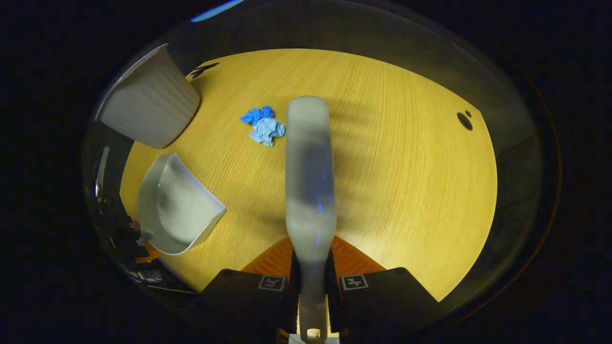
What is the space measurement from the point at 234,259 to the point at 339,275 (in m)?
0.186

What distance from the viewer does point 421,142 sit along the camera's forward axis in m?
0.195

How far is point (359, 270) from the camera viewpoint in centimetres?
7.1

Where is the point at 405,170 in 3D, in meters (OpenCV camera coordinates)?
(0.141, -0.009, 0.187)

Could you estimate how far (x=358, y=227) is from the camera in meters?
0.177

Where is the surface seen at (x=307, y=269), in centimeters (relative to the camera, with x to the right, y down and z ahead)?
(0.0, 6.9, 8.2)

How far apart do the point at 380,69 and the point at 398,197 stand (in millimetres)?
311

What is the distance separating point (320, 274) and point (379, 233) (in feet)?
0.421

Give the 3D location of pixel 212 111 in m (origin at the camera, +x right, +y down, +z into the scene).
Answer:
(-0.188, -0.145, 0.235)

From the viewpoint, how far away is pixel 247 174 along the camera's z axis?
0.667ft

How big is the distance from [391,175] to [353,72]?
24.1cm

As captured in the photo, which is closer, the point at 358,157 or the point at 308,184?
the point at 308,184

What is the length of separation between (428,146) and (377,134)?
0.101 metres

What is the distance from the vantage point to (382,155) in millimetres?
194

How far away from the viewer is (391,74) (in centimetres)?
22.9

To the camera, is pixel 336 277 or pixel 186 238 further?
pixel 186 238

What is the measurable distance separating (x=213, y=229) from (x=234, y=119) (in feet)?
0.678

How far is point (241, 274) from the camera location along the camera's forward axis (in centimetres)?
6.1

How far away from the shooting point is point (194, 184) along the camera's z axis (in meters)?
0.209

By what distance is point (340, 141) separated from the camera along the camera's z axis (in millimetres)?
203

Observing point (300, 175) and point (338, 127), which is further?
point (338, 127)
